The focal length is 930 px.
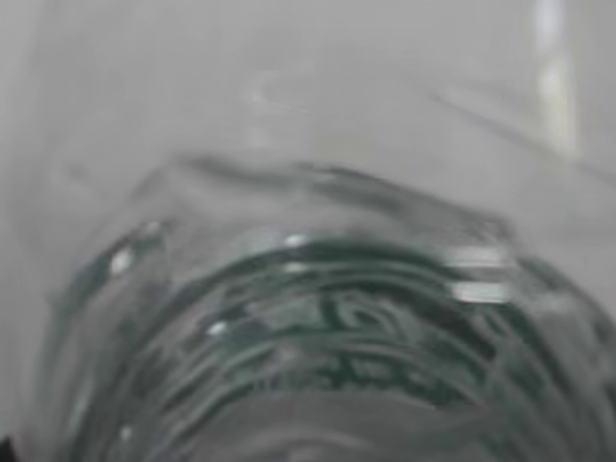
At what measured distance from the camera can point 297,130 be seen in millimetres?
261

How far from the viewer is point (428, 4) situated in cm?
32.0

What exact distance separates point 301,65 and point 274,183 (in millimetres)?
60

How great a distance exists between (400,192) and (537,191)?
0.037m

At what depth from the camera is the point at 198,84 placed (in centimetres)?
27.8

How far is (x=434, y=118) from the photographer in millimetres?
268

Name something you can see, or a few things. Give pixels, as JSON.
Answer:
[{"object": "bottle", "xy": [369, 229]}]

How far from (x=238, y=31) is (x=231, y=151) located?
0.065m

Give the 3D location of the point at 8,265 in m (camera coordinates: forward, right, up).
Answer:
(0.219, -0.069, -0.008)

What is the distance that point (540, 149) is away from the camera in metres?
0.261

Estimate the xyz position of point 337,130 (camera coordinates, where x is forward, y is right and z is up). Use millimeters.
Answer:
(261, 8, 28)

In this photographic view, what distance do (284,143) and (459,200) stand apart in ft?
0.167

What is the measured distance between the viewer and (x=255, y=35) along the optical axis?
0.299m

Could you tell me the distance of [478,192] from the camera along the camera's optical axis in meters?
0.244

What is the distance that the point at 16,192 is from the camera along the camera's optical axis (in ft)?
0.784
